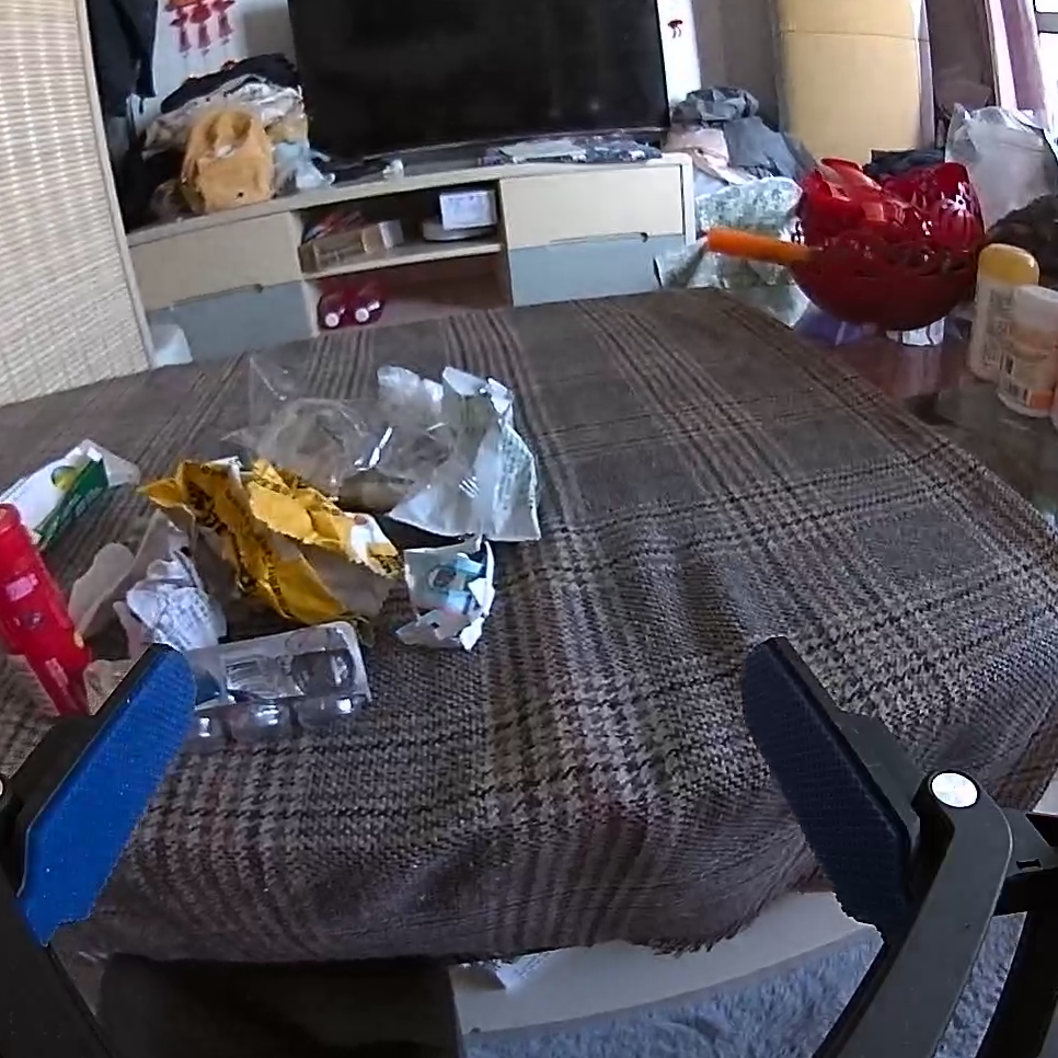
### If this image were projected onto a thin screen and watched from in front of the screen, would the red tube appear to the left or right of the empty blister pack?
left

### If you counted objects on each side of the photo's vertical midline, which side's count, right or left, would include the crumpled yellow wrapper?
left

### If x increases rightward in the image, is the image x of the crumpled yellow wrapper minus the image x of the red tube negative or positive?
positive

### A puck slides from the flattened green-and-white carton at pixel (66, 489) horizontally toward the left border of the image. Will it go over the image's central vertical line?
no

